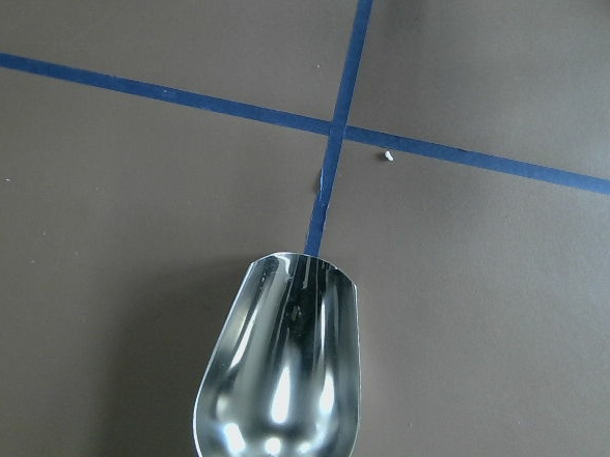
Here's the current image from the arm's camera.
1. How far off is the metal scoop seen at (280,370) from whoever took this picture?
A) 261.2cm
B) 127.2cm
C) 30.2cm
D) 62.0cm
C) 30.2cm
2. Estimate the camera's range to the point at (61,362).
A) 60.5cm
B) 113.2cm
C) 32.3cm
C) 32.3cm
3. From this vantage point, how far off is the point at (101,370)?
A) 65.3cm
B) 32.3cm
C) 16.0cm
B) 32.3cm
